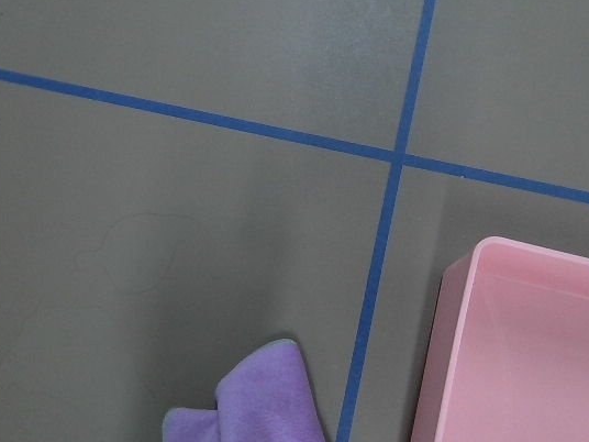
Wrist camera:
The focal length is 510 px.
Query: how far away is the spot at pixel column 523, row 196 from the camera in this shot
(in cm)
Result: Roughly 42.8 cm from the viewpoint.
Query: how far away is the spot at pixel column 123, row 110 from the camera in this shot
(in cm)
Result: Roughly 44.8 cm from the viewpoint.
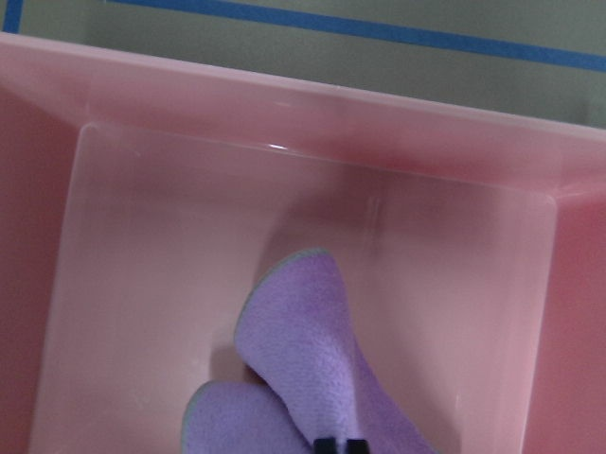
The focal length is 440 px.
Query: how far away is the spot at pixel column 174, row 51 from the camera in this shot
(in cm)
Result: Roughly 27.2 cm from the viewpoint.
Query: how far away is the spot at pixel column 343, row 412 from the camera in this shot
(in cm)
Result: Roughly 17.6 cm from the viewpoint.
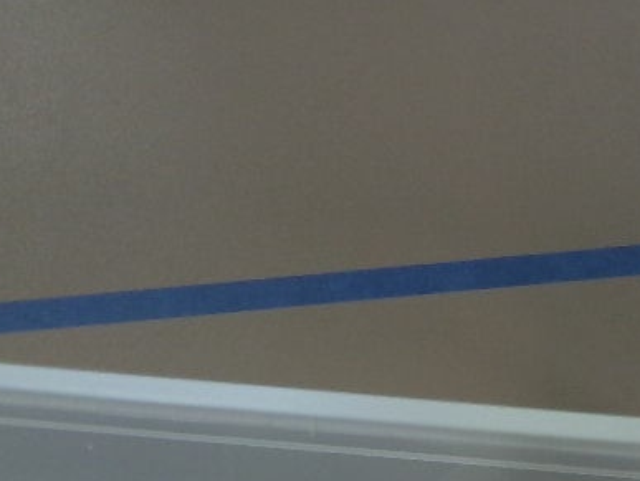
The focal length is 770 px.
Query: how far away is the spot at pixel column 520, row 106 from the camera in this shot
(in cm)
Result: Roughly 25.5 cm from the viewpoint.
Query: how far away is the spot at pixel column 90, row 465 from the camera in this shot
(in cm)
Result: Roughly 24.3 cm from the viewpoint.
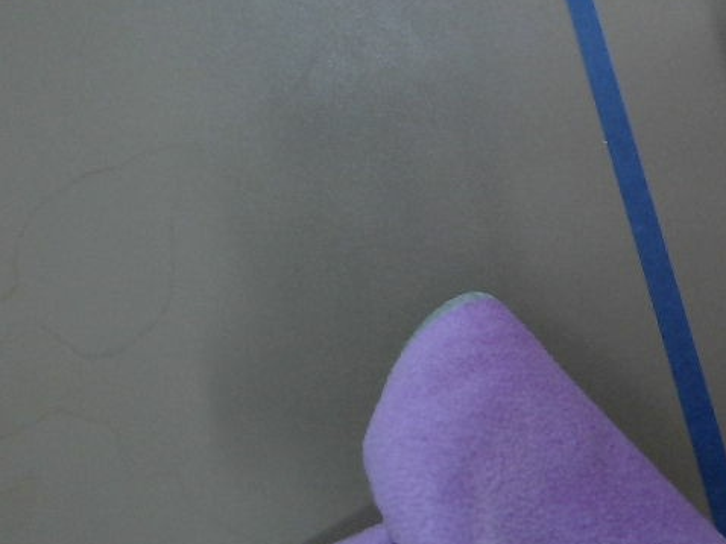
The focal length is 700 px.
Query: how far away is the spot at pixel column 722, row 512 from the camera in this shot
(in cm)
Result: Roughly 22.3 cm from the viewpoint.
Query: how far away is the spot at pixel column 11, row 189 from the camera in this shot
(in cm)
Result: Roughly 27.4 cm from the viewpoint.
